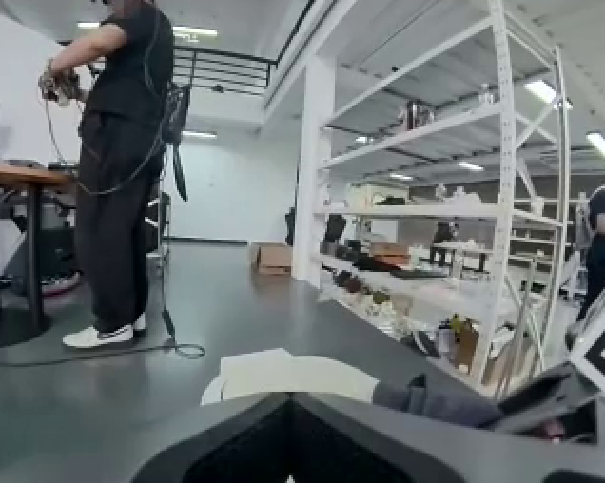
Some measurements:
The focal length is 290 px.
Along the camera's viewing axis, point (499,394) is 93 cm out.
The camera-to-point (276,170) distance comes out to 607 cm.
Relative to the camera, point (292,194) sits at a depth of 622 cm.
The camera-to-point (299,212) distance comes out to 288 cm.
